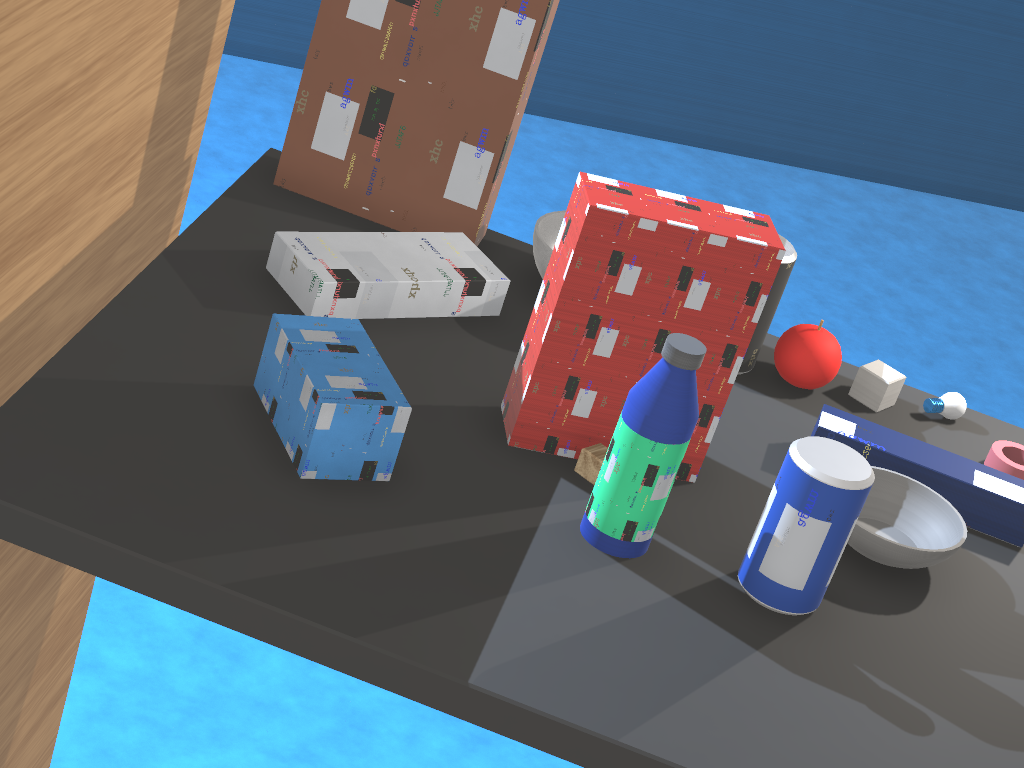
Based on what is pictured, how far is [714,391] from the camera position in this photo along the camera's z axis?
168.7cm

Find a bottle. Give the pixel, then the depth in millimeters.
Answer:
(645, 452), 1555 millimeters

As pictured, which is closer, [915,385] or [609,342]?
[609,342]

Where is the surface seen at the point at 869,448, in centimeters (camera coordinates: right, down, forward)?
(29.9, 5.4, 179.2)

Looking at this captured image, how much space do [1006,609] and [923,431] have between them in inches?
10.75

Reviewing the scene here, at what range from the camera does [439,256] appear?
1870 millimetres

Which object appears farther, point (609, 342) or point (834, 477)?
point (609, 342)

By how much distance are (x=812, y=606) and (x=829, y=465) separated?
0.379 ft

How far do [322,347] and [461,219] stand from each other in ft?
1.271

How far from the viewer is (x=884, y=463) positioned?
1.794 m

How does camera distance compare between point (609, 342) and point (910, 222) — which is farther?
point (910, 222)

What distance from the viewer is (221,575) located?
1.432 m

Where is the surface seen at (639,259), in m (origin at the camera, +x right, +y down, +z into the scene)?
(0.096, -0.094, 1.621)

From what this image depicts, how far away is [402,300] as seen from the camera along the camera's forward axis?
1.818 m

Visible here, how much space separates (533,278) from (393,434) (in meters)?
0.438

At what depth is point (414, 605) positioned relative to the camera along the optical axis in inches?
57.75

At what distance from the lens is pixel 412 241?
1.880m

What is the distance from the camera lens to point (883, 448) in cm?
179.3
